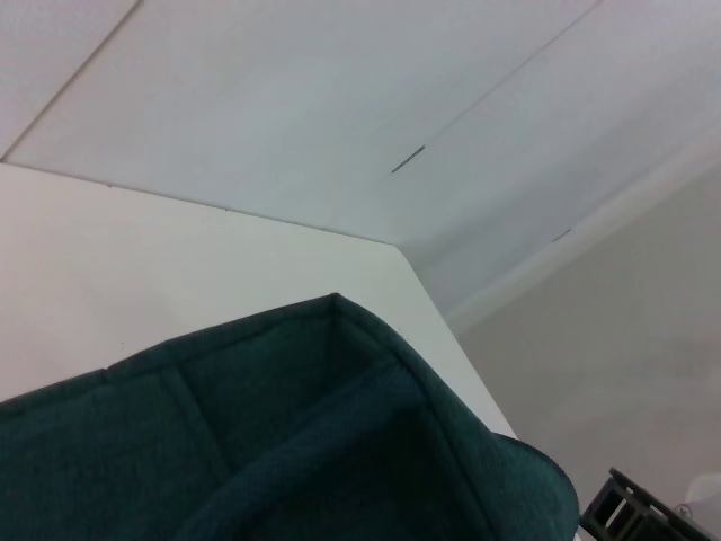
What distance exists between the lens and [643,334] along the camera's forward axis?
1.470 metres

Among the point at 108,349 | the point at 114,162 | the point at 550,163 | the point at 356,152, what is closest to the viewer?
the point at 108,349

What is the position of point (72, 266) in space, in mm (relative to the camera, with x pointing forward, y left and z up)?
(417, 169, 4)

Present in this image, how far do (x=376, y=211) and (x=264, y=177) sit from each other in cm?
21.2

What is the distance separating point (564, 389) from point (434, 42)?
3.836 feet

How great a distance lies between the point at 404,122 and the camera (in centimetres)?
62.2

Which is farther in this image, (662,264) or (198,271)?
(662,264)

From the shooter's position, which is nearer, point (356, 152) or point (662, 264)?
point (356, 152)

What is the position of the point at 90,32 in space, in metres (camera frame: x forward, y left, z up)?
(0.368, 0.139, 0.128)

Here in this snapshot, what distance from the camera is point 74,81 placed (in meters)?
0.394

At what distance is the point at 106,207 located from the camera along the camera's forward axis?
0.478 meters

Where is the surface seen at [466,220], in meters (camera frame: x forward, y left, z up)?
(0.950, -0.157, 0.074)

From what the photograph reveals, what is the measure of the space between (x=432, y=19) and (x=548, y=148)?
1.303ft

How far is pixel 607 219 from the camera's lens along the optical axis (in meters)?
1.360

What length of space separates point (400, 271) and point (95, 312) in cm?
51.4

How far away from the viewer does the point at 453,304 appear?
1.369 metres

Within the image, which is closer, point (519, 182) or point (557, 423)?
point (519, 182)

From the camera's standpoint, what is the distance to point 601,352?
1.504m

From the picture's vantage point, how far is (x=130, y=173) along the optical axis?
19.51 inches

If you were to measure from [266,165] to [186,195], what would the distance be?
7.0cm

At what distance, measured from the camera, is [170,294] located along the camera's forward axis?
0.473m

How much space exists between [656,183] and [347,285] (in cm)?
82.0

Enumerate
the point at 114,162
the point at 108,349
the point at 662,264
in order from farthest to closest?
the point at 662,264 → the point at 114,162 → the point at 108,349
